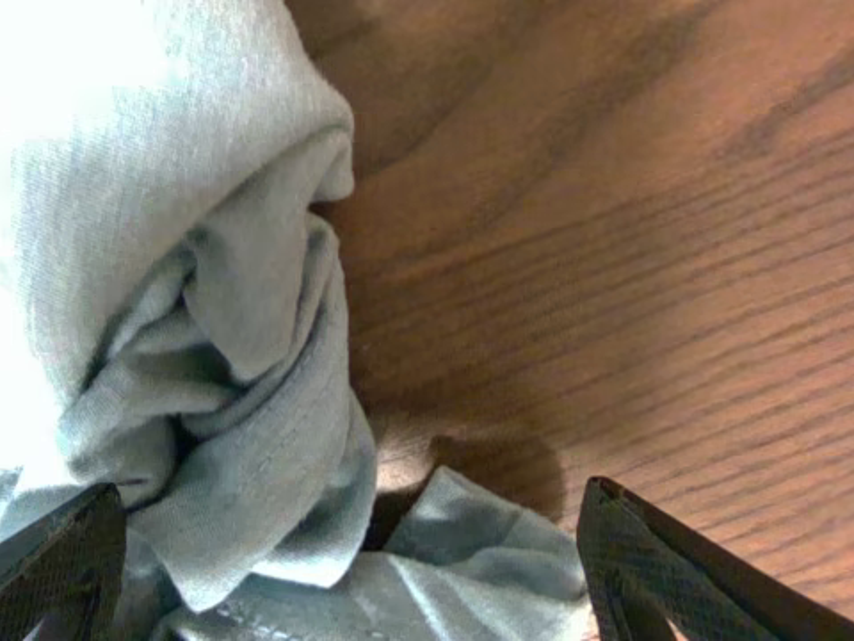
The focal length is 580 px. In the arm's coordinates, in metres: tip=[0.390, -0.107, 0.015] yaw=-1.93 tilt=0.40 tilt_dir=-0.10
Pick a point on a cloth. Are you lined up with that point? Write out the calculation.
Cloth: pixel (64, 317)
Where the gripper would land: (353, 502)
Gap right in the image ≈ -0.040 m
Gap up in the image ≈ 0.034 m
Image right, in the arm's axes = (cos(yaw), sin(yaw)) = (cos(-1.93), sin(-1.93)) = (-0.352, -0.936)
Image up, in the arm's axes = (-sin(yaw), cos(yaw)) = (0.936, -0.352)
Move = gap right × image right + gap up × image up = -0.040 × (-0.352, -0.936) + 0.034 × (0.936, -0.352) = (0.046, 0.025) m
New position = tip + move = (0.390, -0.107) + (0.046, 0.025) = (0.436, -0.082) m
Distance to move = √(0.046² + 0.025²) = 0.052 m
Lined up (within 0.02 m)? 0.052 ≥ 0.02, so no
